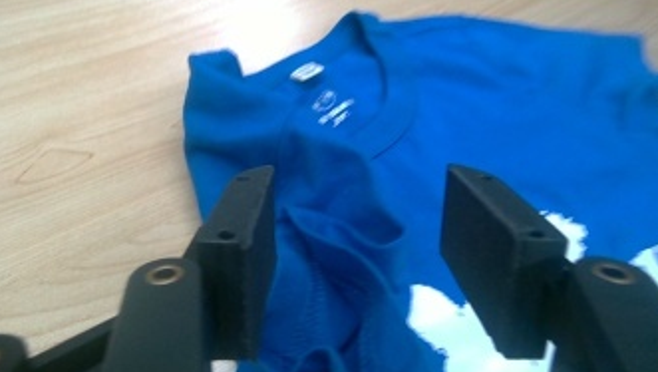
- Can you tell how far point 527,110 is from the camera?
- around 24.9 centimeters
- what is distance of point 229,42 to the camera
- around 24.3 centimeters
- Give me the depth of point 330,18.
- around 27.2 centimeters
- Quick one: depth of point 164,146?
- around 19.5 centimeters
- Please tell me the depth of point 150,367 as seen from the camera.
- around 4.9 centimeters
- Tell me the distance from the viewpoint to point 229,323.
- around 7.2 centimeters
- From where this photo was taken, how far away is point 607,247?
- around 20.3 centimeters
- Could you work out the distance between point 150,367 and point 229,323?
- around 2.3 centimeters
